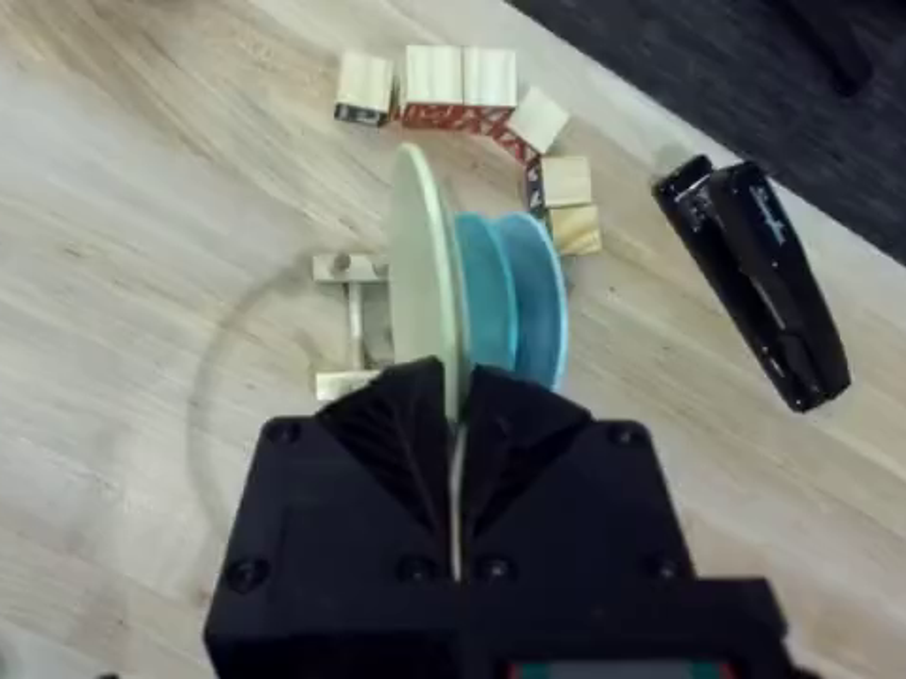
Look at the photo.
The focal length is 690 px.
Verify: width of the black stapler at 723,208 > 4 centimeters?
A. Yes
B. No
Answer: A.
